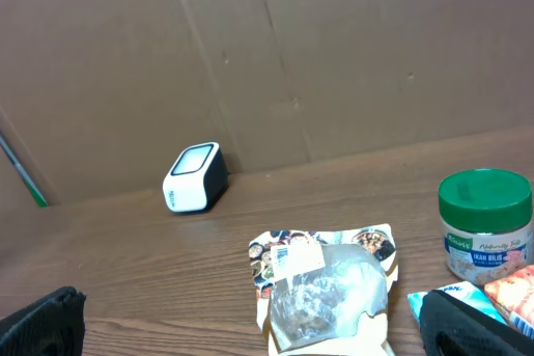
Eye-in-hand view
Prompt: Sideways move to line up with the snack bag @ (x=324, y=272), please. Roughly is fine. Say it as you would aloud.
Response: Right: fifty-five millimetres.

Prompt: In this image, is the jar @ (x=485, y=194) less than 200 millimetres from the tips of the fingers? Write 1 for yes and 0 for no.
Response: 0

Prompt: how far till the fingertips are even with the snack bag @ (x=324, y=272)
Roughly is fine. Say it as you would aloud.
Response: One hundred sixty-four millimetres.

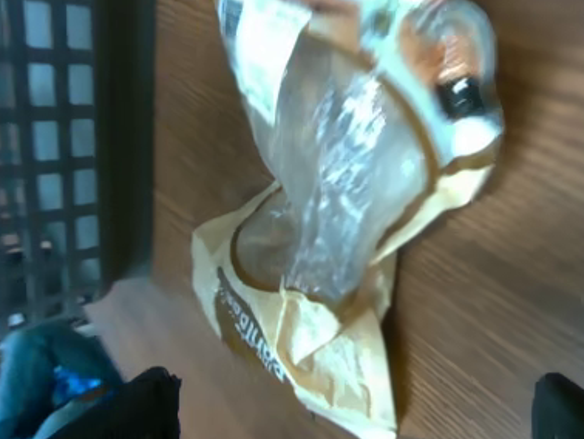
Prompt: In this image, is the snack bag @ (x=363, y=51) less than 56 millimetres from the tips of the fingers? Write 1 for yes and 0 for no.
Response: 0

